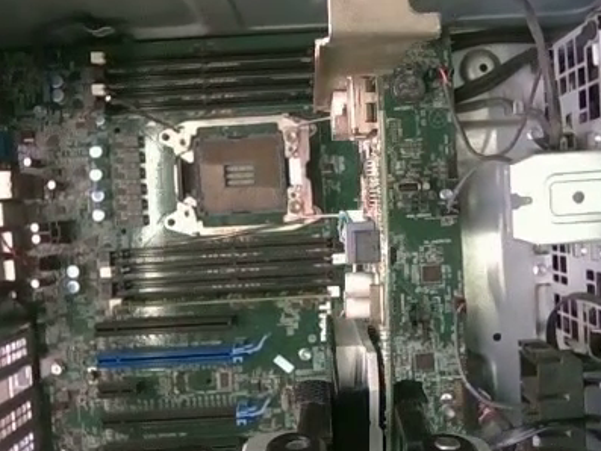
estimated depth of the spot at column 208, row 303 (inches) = 15.5
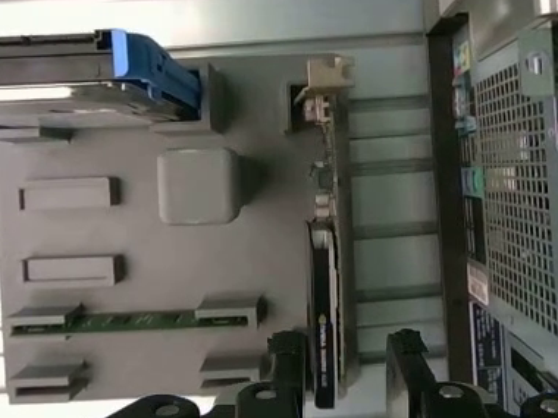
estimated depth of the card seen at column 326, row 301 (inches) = 11.1
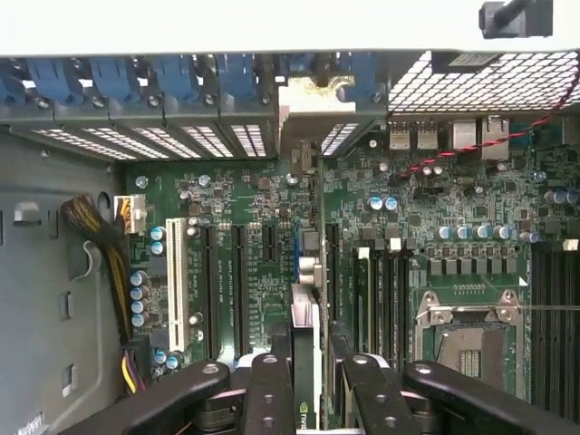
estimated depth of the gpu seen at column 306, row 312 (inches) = 5.7
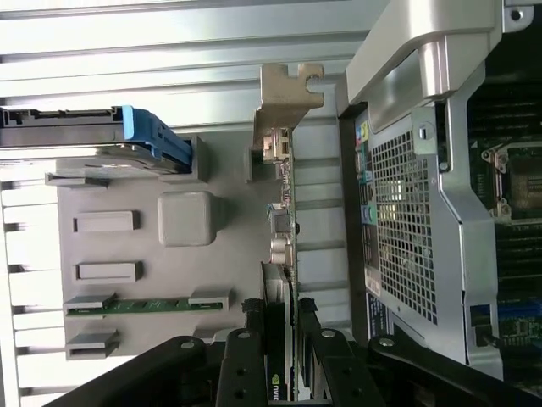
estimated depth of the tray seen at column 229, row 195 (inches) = 12.4
